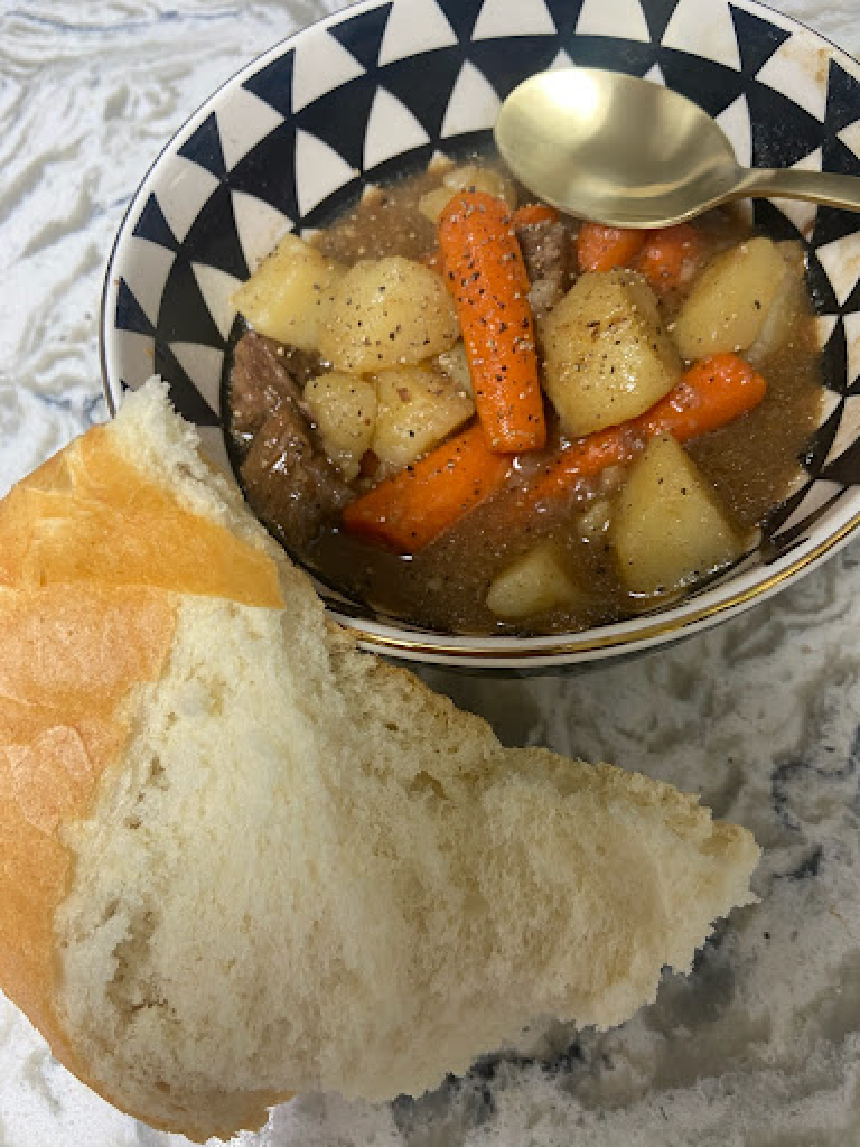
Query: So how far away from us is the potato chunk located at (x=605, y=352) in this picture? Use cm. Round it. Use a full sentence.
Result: Measured from the camera, the potato chunk located at (x=605, y=352) is 32 cm away.
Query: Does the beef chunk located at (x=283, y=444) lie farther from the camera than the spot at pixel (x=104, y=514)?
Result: yes
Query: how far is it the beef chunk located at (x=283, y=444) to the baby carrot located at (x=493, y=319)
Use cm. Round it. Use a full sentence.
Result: Going straight from the beef chunk located at (x=283, y=444) to the baby carrot located at (x=493, y=319) covers 5 cm.
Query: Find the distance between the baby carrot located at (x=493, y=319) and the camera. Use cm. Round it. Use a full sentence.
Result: The camera is separated from the baby carrot located at (x=493, y=319) by 33 cm.
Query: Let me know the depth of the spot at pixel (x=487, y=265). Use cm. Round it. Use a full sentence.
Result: The camera sees the spot at pixel (x=487, y=265) at a depth of 33 cm.
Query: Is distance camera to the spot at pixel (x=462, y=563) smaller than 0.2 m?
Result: no
